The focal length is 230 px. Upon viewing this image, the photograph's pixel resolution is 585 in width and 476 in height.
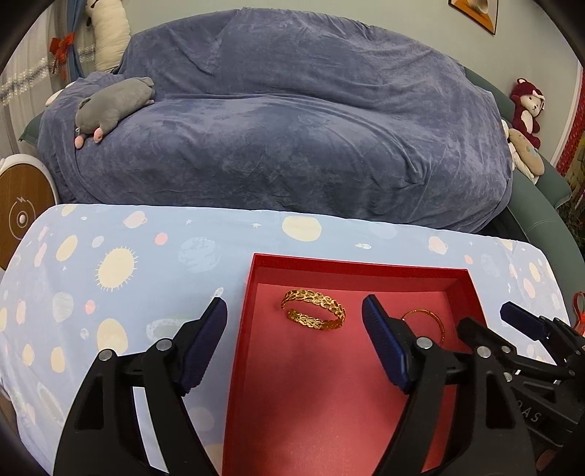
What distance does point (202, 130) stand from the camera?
0.610 metres

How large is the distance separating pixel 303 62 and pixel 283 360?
106.7cm

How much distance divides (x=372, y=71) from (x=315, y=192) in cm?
68.7

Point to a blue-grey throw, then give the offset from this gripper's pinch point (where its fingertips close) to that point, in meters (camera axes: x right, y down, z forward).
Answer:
(285, 139), offset (-0.021, -0.324, 0.491)

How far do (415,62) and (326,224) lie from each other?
4.050 ft

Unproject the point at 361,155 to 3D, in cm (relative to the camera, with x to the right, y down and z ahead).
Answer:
(21.1, -25.4, 64.3)

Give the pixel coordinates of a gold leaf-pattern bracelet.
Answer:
[313, 309]

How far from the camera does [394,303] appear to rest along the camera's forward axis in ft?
0.728

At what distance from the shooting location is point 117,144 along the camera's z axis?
0.568 meters

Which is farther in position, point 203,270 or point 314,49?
point 314,49

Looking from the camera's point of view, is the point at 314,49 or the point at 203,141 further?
the point at 314,49

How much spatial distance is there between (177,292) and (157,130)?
65.3 centimetres

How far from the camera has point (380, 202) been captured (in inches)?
30.10

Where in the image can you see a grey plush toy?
[113,106]

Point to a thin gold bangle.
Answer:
[426, 319]

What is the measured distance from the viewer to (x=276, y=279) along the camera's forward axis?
0.218m

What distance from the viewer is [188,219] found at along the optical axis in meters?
0.280

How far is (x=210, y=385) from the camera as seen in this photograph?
154 mm

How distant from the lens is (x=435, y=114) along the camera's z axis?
2.595ft

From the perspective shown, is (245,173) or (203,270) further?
(245,173)

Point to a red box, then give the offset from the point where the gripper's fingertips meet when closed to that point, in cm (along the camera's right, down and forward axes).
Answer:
(358, 268), offset (6.1, -0.7, 7.0)

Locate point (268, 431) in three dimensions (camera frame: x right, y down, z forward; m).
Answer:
(-0.020, 0.157, 0.132)
